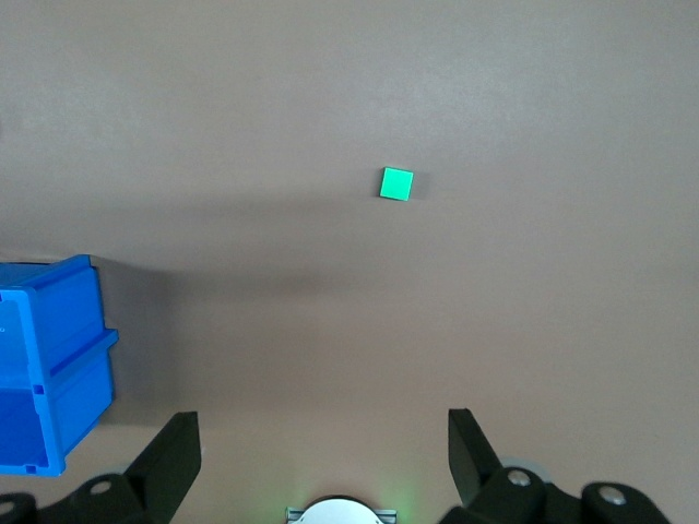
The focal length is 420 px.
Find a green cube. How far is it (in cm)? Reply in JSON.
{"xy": [397, 185], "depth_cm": 52.4}
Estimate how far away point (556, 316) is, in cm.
58.6
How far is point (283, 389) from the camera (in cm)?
64.4
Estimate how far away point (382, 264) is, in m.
0.58
